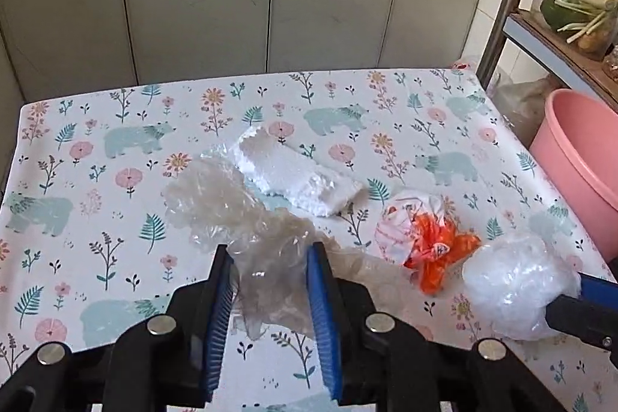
Please tell me the depth of the white tissue near [275, 168] as seen from the camera. Answer in m. Reply in plain English.
By my estimate, the white tissue near [275, 168] is 0.277 m from the camera.
Please tell me the depth of the pink plastic basin as seen from the camera. Answer in m. Reply in plain English.
The distance from the camera to the pink plastic basin comes out to 0.270 m.
I'm curious how long the white tissue near [275, 168] is. Answer in m. Reply in plain English.
A ruler laid along the white tissue near [275, 168] would read about 0.093 m.
